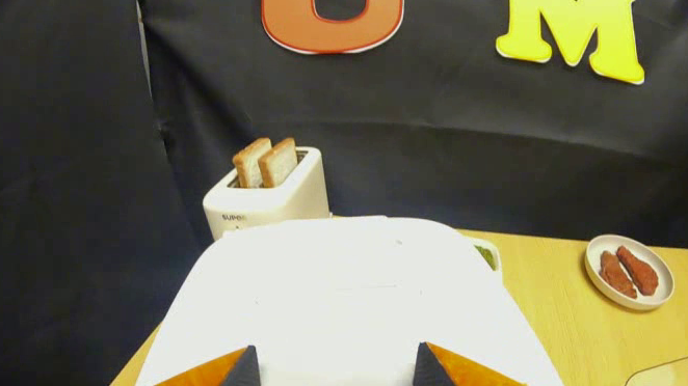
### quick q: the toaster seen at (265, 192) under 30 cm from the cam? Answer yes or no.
No.

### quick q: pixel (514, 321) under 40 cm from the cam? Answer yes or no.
Yes.

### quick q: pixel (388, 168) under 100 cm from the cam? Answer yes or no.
Yes.

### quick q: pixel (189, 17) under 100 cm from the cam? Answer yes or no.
Yes.

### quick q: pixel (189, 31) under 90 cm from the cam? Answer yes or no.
Yes.

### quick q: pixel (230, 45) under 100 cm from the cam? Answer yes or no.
Yes.

